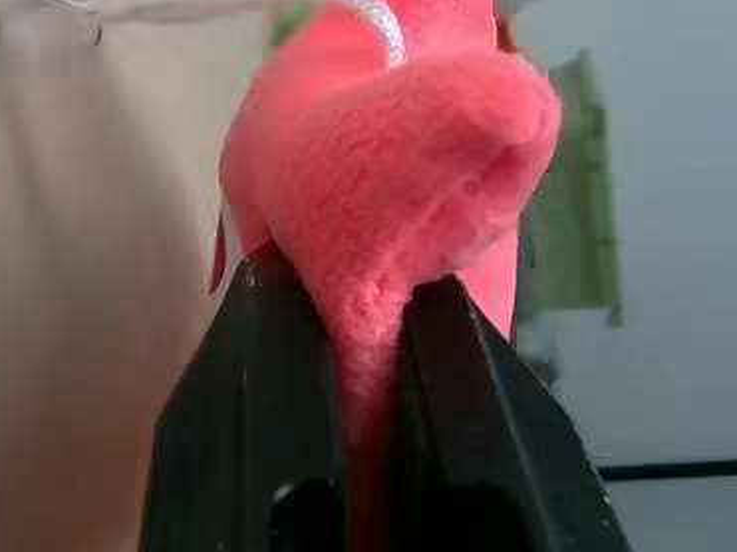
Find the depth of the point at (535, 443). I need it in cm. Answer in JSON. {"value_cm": 6.5}
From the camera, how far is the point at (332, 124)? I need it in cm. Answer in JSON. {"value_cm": 6.8}
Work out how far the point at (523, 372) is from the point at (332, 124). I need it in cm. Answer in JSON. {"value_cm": 2.6}
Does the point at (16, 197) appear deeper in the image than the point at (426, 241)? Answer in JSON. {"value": true}
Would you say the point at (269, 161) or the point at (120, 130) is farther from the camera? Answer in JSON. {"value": "point at (120, 130)"}
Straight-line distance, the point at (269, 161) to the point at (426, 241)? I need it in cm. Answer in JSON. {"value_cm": 1.8}
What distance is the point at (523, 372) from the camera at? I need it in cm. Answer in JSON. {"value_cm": 6.8}
